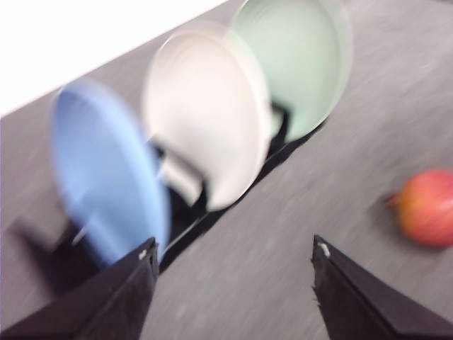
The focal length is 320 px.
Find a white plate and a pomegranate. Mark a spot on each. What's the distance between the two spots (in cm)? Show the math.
White plate: at (205, 120), depth ~ 40.0 cm
Pomegranate: at (427, 207), depth ~ 32.6 cm
Offset in the image plane ~ 25.1 cm
Depth offset = 40.0 - 32.6 = 7.4 cm
Total distance = sqrt(offset in the image plane**2 + depth offset**2) = sqrt(25.1**2 + 7.4**2) = 26.2 cm
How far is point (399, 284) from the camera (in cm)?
33.6
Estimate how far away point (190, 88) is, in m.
0.398
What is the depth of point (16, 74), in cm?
58.7
